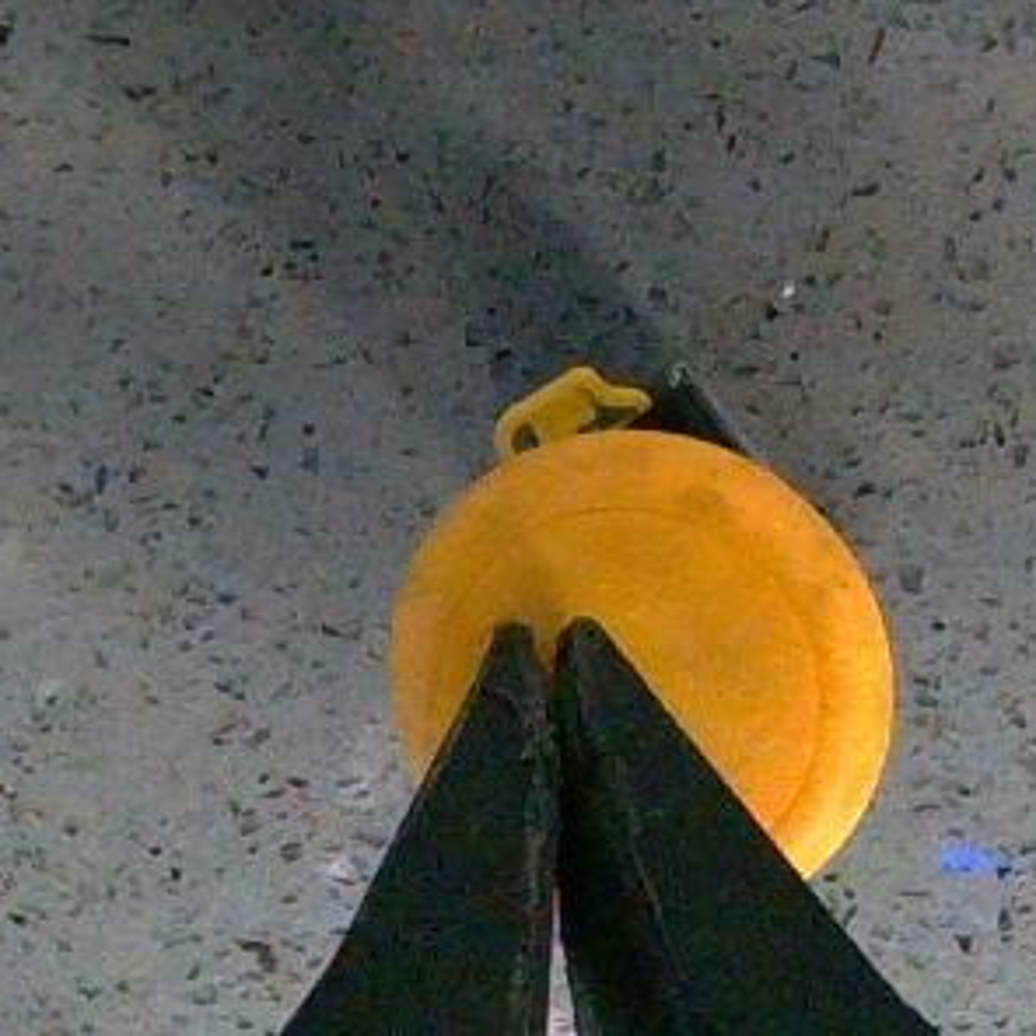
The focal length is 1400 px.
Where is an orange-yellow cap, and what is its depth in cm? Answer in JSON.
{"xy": [701, 600], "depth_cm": 9.6}
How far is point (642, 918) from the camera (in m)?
0.072
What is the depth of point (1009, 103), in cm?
15.9
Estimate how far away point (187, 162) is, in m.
0.179
